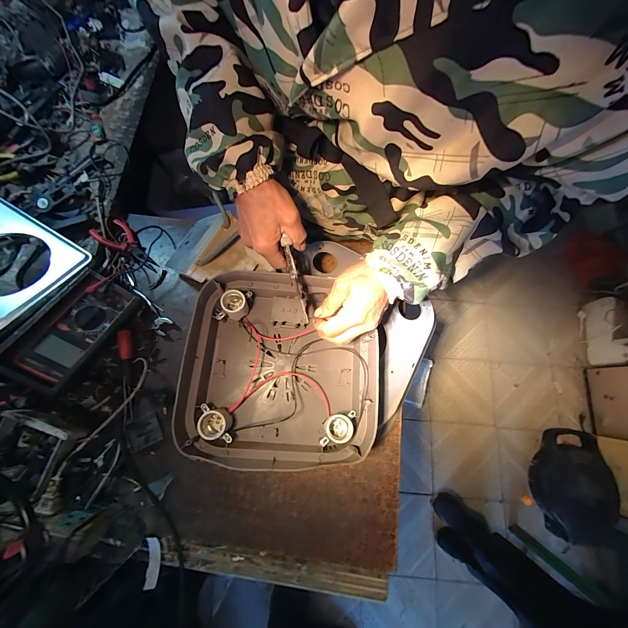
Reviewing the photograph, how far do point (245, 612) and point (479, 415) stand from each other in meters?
1.293

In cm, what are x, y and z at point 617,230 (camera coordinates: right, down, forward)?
(146.6, -40.2, 127.8)

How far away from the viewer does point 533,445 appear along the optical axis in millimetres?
1112

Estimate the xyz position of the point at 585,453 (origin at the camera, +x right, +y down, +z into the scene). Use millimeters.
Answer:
(1035, 531, 1007)

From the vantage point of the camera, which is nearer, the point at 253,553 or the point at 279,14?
the point at 279,14

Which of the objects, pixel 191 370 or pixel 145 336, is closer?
pixel 191 370

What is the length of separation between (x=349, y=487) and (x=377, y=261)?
37.5cm

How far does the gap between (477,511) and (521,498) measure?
17.8 centimetres

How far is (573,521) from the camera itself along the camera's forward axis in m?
0.941

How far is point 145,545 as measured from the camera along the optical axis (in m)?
0.435

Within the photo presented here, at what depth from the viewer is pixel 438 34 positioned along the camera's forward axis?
0.168m

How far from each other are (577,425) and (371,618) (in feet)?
3.717

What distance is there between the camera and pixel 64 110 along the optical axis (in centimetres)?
65.2

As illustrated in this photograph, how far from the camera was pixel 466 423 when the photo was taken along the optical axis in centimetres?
116.1

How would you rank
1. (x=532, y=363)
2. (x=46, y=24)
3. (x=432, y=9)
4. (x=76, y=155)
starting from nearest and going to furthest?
(x=432, y=9) → (x=76, y=155) → (x=46, y=24) → (x=532, y=363)

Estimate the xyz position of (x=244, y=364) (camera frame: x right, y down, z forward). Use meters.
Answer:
(-0.109, 0.079, 0.413)

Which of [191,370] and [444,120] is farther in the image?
[191,370]

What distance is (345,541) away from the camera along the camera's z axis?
424mm

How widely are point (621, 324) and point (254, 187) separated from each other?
1513 millimetres

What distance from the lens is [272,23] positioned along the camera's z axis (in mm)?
214

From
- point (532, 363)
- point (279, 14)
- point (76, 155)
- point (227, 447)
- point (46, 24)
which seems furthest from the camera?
point (532, 363)

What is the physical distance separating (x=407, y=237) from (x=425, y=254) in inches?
1.19

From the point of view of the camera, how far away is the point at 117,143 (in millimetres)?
630
